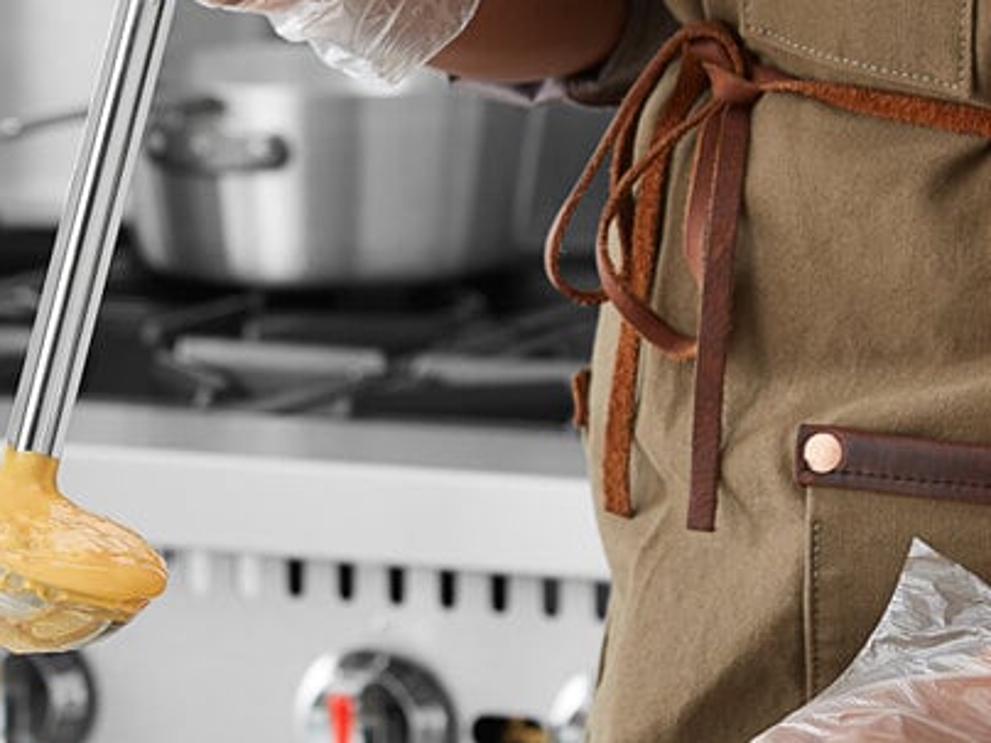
- the pot handle at (77, 114) to the stainless steel pot at (325, 175) dist: 17 cm
- depth reading for the stainless steel pot at (325, 175): 219 cm
